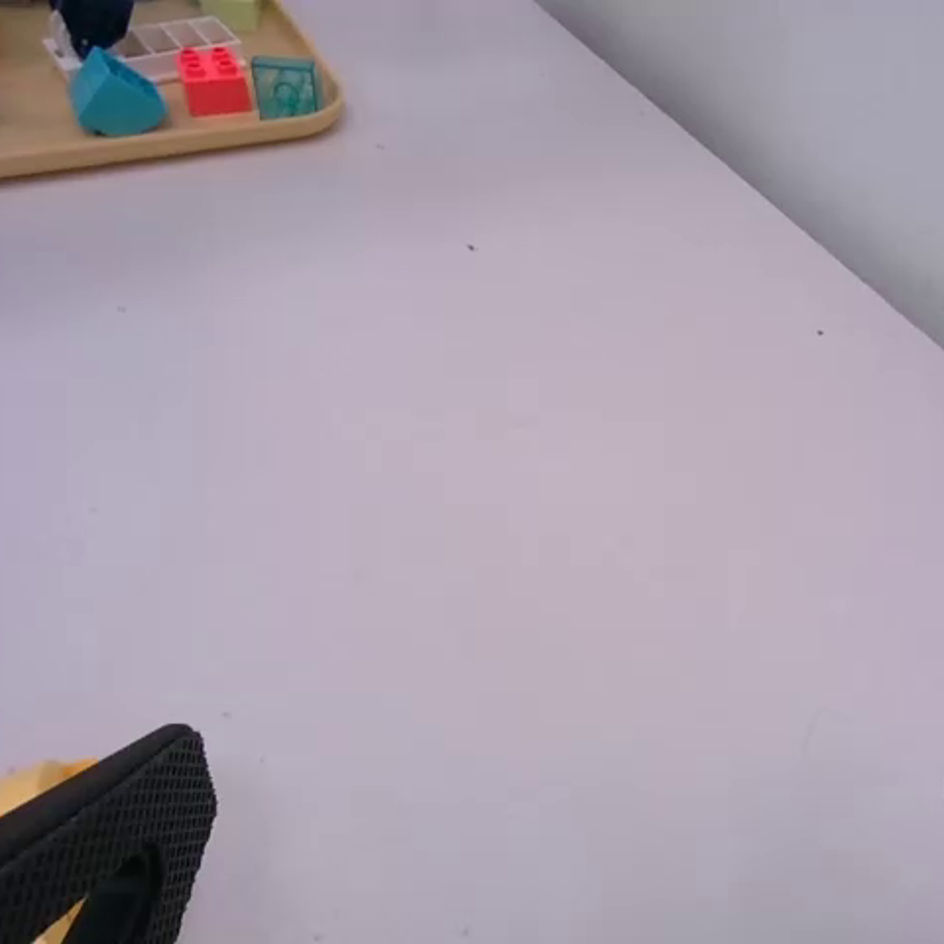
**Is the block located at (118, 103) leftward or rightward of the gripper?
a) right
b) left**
b

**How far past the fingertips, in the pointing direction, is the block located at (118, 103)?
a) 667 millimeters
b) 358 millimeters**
b

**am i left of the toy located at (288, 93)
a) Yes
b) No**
b

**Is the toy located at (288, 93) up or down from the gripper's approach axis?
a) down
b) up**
b

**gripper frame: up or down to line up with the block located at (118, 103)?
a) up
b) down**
a

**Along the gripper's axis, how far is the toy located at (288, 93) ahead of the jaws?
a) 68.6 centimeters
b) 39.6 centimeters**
b

